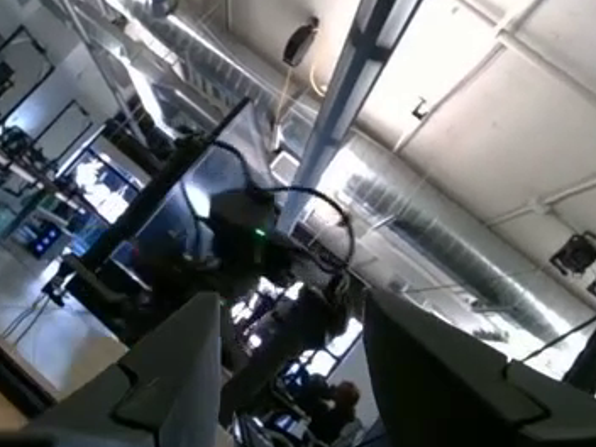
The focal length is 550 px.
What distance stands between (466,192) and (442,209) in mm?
226

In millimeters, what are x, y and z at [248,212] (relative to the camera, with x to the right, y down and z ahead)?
(-52, -11, 551)

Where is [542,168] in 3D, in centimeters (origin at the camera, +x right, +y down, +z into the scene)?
(142.8, -32.7, 338.8)

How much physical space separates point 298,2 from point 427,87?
98.4 cm

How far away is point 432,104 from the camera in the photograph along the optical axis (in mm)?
3517

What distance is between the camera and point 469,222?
13.844 feet

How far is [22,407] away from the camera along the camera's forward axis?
0.71 m

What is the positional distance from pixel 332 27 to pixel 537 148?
1.42m

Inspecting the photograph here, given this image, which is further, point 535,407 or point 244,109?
point 244,109

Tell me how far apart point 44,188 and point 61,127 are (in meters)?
0.64

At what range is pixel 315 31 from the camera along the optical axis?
364.8cm

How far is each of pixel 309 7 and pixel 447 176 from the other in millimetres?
1566

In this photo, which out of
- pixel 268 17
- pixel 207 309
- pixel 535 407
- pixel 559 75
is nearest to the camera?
pixel 535 407

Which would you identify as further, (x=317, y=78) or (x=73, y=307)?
(x=317, y=78)

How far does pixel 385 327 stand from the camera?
0.10 meters

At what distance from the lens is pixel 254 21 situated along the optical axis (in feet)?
13.04

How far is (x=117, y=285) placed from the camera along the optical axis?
4.025ft

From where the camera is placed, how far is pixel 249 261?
57.2 centimetres

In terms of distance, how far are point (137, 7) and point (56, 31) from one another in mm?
1314

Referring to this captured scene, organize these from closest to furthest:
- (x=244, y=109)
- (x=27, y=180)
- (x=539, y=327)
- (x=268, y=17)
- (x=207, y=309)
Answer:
(x=207, y=309) < (x=244, y=109) < (x=268, y=17) < (x=539, y=327) < (x=27, y=180)

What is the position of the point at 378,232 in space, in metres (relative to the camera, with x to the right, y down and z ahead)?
(0.692, 0.080, 4.945)

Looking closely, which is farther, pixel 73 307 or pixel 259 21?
pixel 259 21

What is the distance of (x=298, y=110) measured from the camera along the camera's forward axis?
4.19 m
